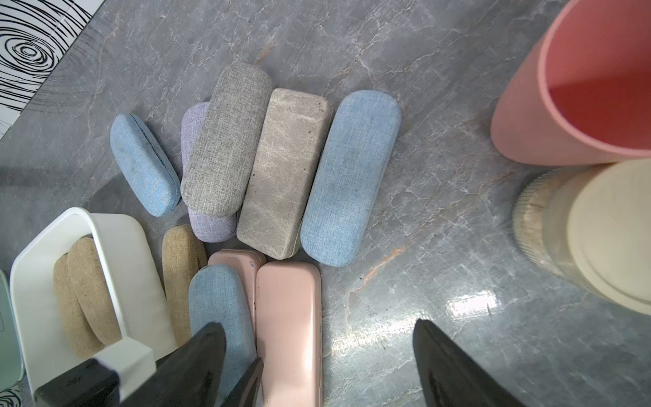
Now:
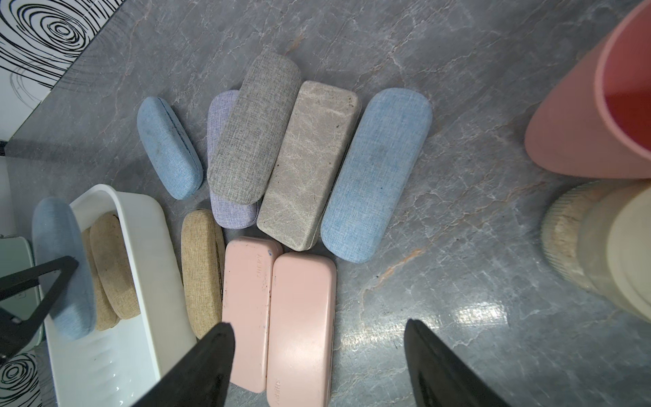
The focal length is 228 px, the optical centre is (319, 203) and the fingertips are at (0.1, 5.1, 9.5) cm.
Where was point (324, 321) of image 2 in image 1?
[311, 328]
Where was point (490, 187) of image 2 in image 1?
[462, 181]
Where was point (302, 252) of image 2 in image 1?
[284, 260]
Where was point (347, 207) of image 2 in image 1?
[324, 212]
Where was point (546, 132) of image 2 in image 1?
[506, 125]
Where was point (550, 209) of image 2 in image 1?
[519, 199]
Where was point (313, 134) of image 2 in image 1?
[286, 141]
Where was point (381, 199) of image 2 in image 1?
[357, 201]
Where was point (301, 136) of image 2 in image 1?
[274, 144]
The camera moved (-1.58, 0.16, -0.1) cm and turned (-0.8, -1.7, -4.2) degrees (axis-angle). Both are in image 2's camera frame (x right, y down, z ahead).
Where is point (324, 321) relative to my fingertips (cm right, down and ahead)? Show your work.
Match in image 1: (311, 328)
Lens distortion: small
With the camera's turn undone = (311, 328) rotated by (0.8, 1.7, 4.2) degrees = (309, 323)
Parallax in x = 309 - 324 = -15 px
Pixels from centre = 309 - 319 = -10 px
Depth = (focal length · move right - pixels from centre · move ahead) / parallax = (228 · (-1.58) - (-10) · (-0.1)) / (-15) = (-360.24 - 1) / (-15) = -361.24 / (-15) = 24.1 cm
Right of the camera ≈ 0.5 cm
Down from the camera ≈ 11.6 cm
Offset = (right, down, depth) - fingertips = (0.5, 11.6, 24.1) - (0.1, 5.1, 9.5) = (0.4, 6.5, 14.6) cm
Between the fingers? no
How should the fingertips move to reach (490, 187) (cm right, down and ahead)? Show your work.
Match in image 1: (462, 181)
Lens distortion: small
With the camera's turn undone = (462, 181) rotated by (0.8, 1.7, 4.2) degrees = (473, 188)
Parallax in x = 473 - 490 = -17 px
Pixels from centre = 473 - 319 = 154 px
Depth = (focal length · move right - pixels from centre · move ahead) / parallax = (228 · (-1.58) - 154 · (-0.1)) / (-17) = (-360.24 - (-15.4)) / (-17) = -344.84 / (-17) = 20.3 cm
Right of the camera = (x - centre x) · depth / focal length = (490 - 319) · 20.3 / 228 = 15.2 cm
Down from the camera = (y - centre y) · depth / focal length = (187 - 203) · 20.3 / 228 = -1.4 cm
Offset = (right, down, depth) - fingertips = (15.2, -1.4, 20.3) - (0.1, 5.1, 9.5) = (15.1, -6.5, 10.8) cm
Between the fingers? no
